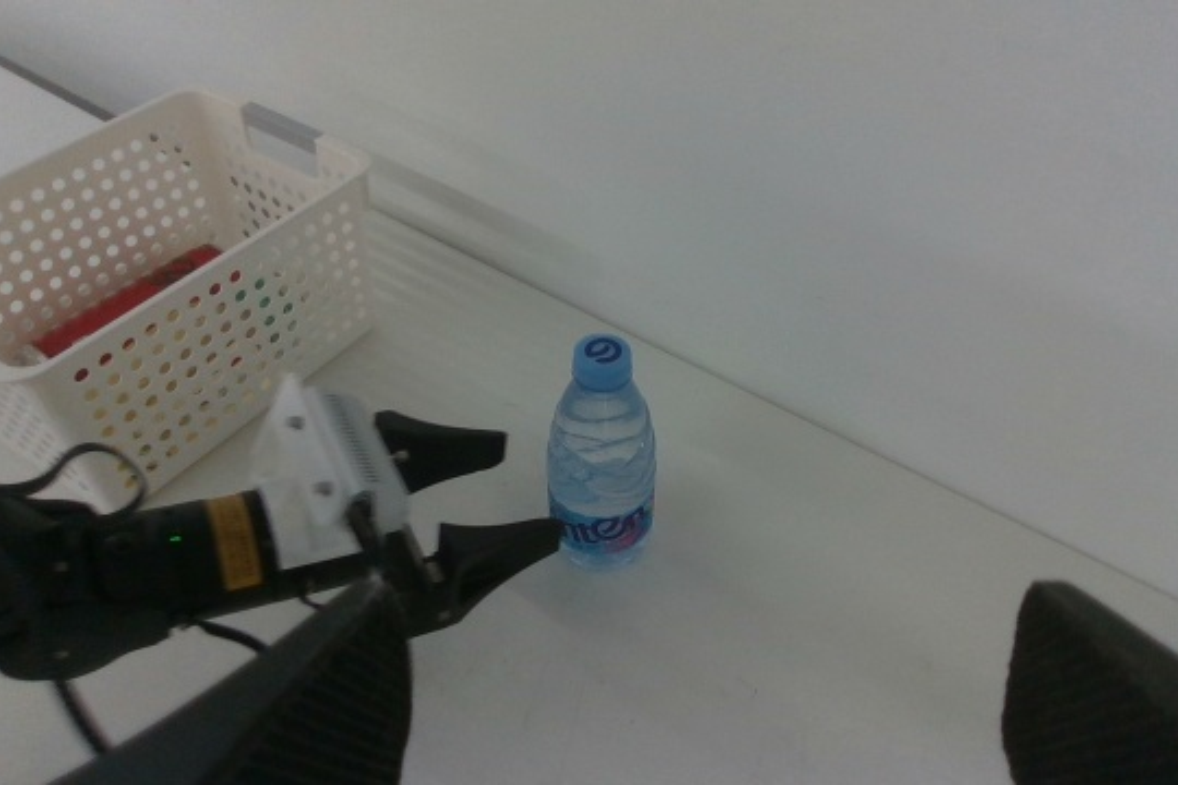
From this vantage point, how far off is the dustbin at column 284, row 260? 63cm.
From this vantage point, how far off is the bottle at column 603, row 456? 54cm.
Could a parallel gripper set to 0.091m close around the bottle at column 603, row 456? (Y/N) Y.
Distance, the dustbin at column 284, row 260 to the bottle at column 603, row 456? 26cm.
